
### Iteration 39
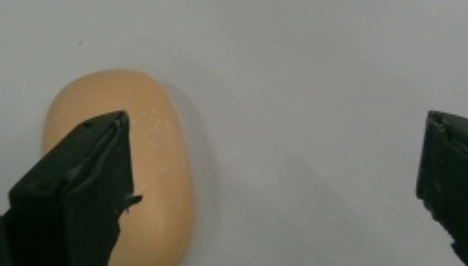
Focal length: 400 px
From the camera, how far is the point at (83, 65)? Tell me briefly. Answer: It's roughly 201mm from the lens.
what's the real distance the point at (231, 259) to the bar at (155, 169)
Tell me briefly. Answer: It's about 50mm.
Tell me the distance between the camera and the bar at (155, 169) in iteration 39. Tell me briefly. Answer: Estimated at 158mm.
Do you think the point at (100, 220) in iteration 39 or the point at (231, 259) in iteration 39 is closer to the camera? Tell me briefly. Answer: The point at (100, 220) in iteration 39, I think.

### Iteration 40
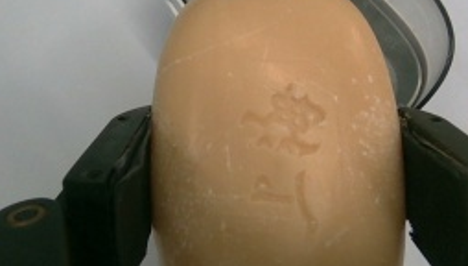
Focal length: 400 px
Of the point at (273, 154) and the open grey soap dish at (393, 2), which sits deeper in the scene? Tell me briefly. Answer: The open grey soap dish at (393, 2), I'd say.
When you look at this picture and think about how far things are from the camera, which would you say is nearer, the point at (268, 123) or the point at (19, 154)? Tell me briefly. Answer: Pretty sure it's the point at (268, 123).
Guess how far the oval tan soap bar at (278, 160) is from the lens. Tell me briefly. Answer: The depth is 69mm.

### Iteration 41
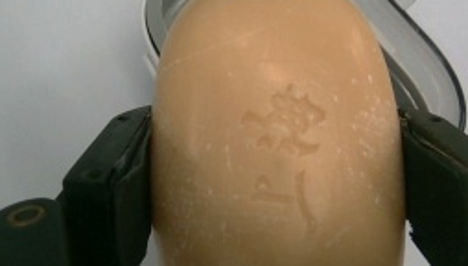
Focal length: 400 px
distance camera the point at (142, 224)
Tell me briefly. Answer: About 79mm from the camera.
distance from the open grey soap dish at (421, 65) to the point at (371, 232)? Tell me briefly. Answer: roughly 99mm
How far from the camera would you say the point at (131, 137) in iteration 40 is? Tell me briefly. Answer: About 80mm from the camera.
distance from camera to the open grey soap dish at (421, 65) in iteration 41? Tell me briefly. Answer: About 149mm.
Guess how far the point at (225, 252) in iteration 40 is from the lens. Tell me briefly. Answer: Its depth is about 71mm.
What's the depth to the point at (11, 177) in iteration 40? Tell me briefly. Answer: Close to 189mm.
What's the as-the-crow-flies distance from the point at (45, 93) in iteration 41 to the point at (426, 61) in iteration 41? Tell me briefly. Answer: Somewhere around 166mm.
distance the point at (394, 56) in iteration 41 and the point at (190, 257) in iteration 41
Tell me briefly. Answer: Approximately 129mm.
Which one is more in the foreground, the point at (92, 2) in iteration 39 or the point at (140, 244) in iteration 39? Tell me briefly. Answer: It's the point at (140, 244) in iteration 39.
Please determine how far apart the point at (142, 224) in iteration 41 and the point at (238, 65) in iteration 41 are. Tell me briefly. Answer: It comes to 36mm.
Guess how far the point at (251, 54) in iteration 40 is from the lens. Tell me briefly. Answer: Approximately 73mm.
